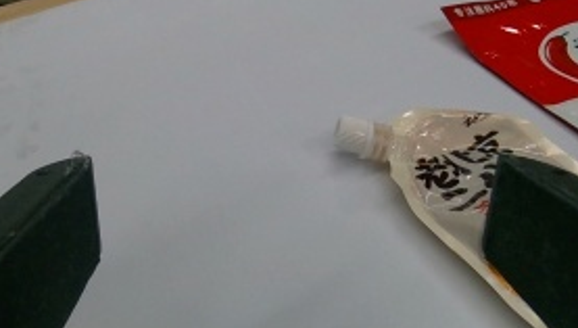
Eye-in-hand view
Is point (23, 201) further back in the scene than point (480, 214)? No
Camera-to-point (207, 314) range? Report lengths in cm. 17.8
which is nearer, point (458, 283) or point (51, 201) point (51, 201)
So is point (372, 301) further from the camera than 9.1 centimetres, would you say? Yes
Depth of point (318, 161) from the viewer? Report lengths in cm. 24.0
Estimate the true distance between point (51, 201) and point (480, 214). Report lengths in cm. 17.5
